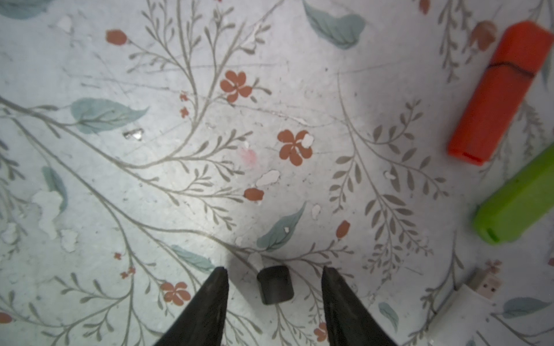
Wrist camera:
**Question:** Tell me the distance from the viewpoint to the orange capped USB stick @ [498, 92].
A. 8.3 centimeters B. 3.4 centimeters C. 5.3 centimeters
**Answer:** A

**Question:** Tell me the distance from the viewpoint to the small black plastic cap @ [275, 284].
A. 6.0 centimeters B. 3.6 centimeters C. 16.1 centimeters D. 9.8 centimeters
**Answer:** D

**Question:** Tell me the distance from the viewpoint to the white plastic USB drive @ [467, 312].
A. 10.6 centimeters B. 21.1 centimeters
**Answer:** A

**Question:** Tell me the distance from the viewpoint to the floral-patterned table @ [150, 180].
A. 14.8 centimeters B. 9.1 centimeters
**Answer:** B

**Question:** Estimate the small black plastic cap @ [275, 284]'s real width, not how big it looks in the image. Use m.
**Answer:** 0.016 meters

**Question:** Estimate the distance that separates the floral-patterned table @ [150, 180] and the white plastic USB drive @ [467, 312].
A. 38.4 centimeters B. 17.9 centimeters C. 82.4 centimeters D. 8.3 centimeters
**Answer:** B

